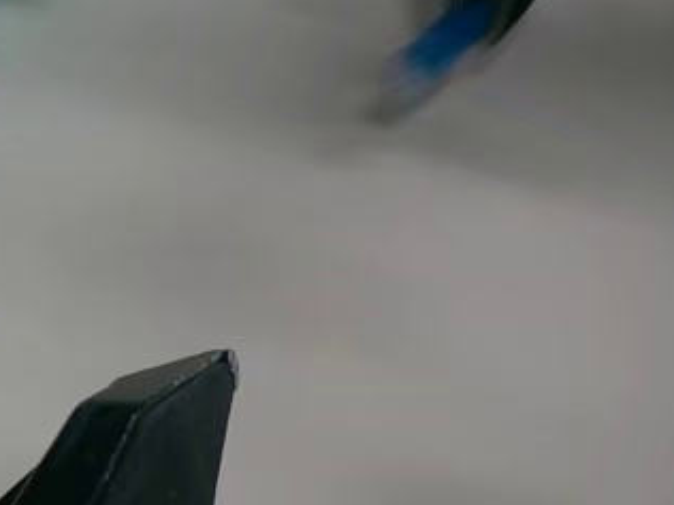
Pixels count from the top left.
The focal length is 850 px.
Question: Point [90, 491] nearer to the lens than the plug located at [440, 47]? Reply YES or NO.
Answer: YES.

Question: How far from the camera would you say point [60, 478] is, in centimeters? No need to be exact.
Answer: 7 centimeters.

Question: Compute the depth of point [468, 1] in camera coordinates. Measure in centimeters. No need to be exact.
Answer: 24 centimeters.

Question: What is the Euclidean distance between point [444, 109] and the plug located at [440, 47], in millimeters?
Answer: 20 millimeters.

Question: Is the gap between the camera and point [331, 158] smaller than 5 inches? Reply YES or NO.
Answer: NO.

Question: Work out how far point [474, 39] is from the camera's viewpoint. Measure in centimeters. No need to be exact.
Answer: 24 centimeters.

